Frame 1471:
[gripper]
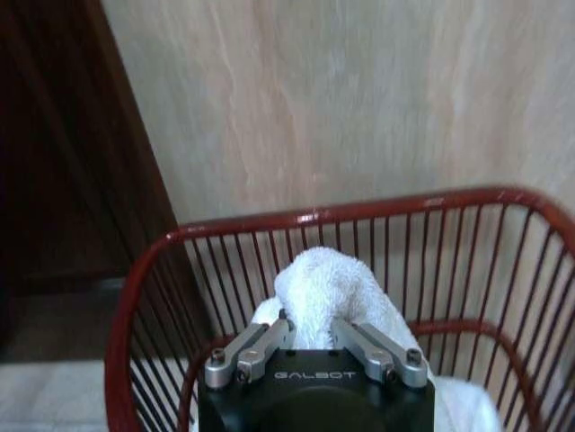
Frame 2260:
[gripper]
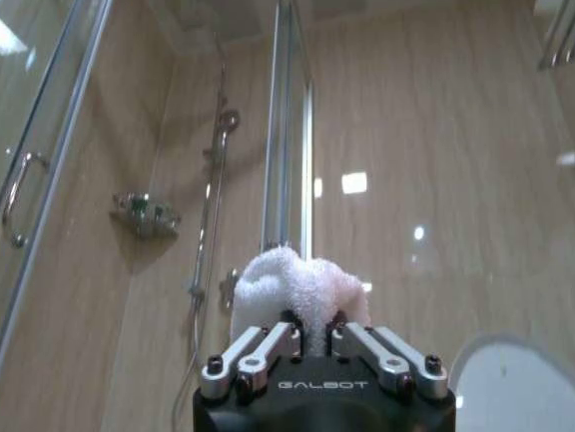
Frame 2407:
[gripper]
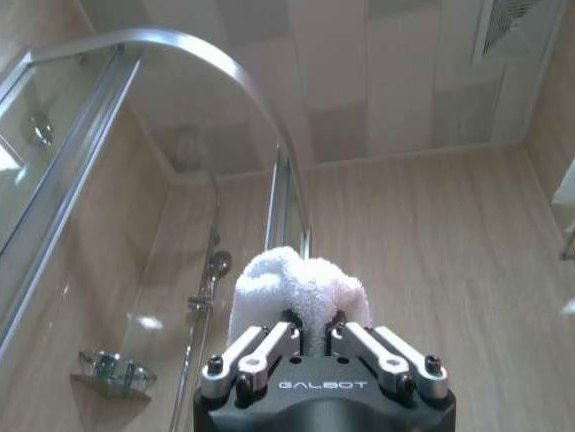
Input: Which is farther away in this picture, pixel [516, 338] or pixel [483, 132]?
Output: Pixel [483, 132]
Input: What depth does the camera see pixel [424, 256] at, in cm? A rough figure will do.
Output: Roughly 145 cm
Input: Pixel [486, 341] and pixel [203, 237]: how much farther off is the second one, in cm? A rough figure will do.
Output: Roughly 53 cm
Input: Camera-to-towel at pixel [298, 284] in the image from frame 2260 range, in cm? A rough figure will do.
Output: Roughly 22 cm
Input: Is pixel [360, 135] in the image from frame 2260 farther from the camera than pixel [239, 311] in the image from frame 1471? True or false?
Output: True
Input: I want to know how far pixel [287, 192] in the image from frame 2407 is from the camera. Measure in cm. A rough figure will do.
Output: Roughly 125 cm
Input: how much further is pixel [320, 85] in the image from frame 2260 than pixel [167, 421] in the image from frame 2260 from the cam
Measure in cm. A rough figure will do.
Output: Roughly 43 cm
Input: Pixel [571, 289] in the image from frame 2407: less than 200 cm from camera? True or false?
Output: True
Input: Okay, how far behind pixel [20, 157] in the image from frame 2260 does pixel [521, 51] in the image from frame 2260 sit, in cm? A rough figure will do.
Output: Roughly 84 cm
